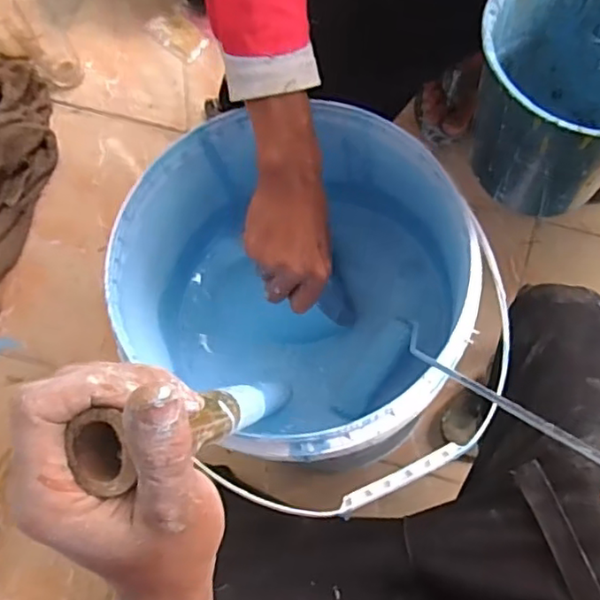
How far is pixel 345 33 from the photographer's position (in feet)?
2.610

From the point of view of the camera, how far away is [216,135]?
59.8cm

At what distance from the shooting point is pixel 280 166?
0.547 meters

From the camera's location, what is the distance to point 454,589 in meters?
0.516

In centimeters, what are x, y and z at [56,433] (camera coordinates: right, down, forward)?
(-9.4, 5.5, 26.1)

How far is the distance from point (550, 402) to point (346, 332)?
22.1 cm

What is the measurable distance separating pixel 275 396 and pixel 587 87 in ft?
1.290

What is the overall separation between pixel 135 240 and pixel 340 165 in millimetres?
206

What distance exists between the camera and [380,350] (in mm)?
624

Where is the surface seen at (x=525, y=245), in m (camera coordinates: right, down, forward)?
(0.335, -0.076, 0.885)

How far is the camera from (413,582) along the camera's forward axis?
21.12 inches

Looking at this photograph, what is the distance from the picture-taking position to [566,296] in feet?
1.914

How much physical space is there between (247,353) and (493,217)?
45.1cm

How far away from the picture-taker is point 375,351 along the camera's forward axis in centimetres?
62.8

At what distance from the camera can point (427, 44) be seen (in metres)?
0.770

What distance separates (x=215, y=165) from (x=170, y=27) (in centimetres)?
57.7

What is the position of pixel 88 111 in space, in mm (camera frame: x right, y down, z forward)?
(-307, -278, 1060)
